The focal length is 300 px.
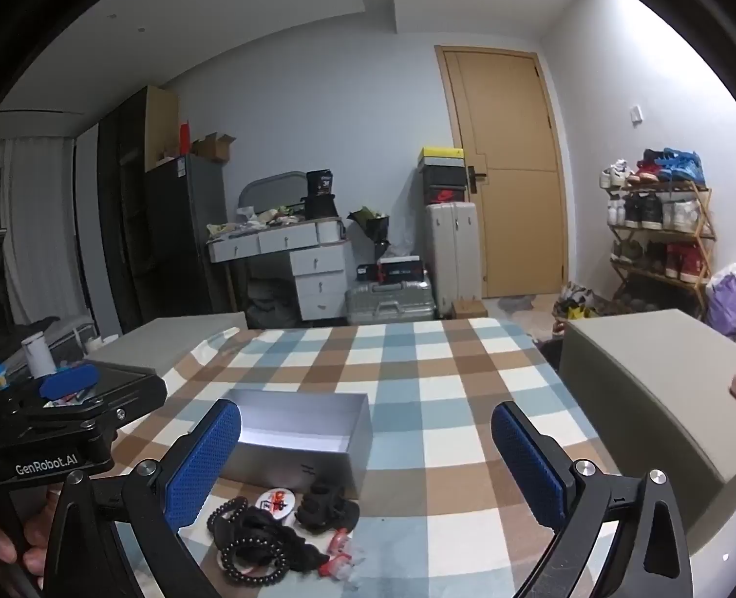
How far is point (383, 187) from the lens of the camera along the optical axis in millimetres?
2128

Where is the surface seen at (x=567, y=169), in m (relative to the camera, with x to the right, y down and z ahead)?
(1.612, -1.078, 1.889)

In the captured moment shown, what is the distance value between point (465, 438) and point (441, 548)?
145 millimetres

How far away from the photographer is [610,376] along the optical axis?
11.98 inches

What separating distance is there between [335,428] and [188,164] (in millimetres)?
2175

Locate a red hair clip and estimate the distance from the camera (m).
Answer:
(338, 550), 0.173 m

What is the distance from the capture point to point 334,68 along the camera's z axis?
1.895 metres

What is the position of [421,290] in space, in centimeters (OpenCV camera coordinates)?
(28.2, -4.6, 157.0)

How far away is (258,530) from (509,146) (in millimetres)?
2530

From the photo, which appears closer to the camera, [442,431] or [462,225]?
[442,431]

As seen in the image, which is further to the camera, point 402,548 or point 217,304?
point 217,304

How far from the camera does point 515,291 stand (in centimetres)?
222.9

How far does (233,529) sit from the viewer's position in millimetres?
168

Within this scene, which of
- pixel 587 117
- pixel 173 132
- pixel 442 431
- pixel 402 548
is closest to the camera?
pixel 402 548

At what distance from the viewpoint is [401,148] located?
203.5cm

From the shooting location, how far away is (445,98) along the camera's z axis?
188.7cm

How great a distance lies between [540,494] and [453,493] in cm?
21.1

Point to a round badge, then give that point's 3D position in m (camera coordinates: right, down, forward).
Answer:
(275, 503), at (-0.089, 0.194, 0.229)

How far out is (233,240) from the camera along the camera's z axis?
185.9cm
